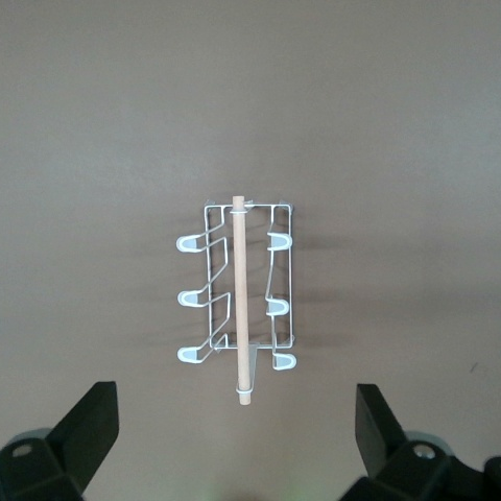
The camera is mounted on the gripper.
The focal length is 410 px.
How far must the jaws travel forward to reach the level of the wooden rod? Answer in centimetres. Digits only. 29.9
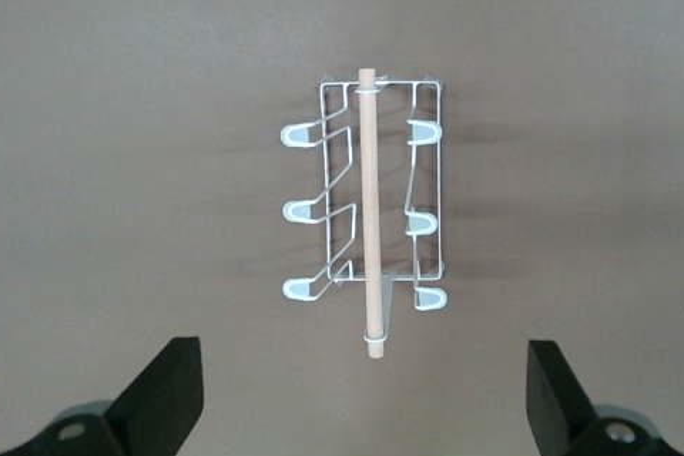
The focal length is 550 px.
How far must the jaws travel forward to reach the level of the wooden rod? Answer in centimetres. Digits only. 29.0
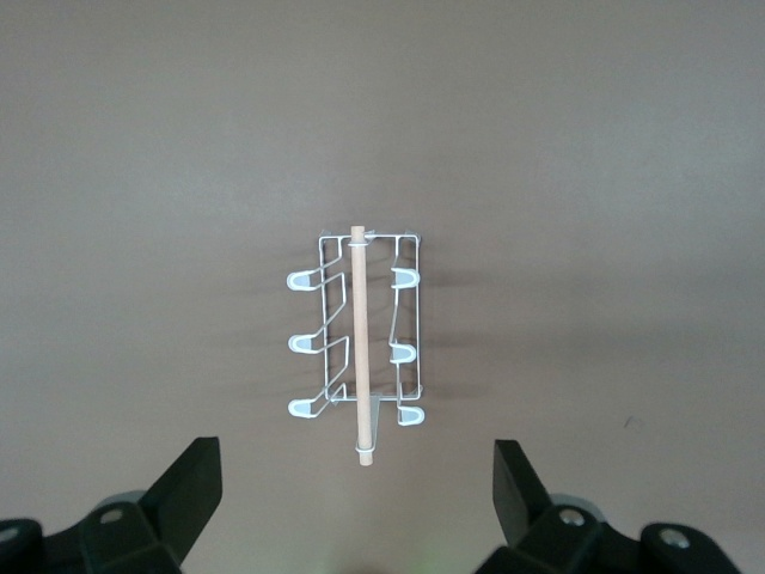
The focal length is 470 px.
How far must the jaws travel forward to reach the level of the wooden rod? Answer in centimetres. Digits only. 29.6
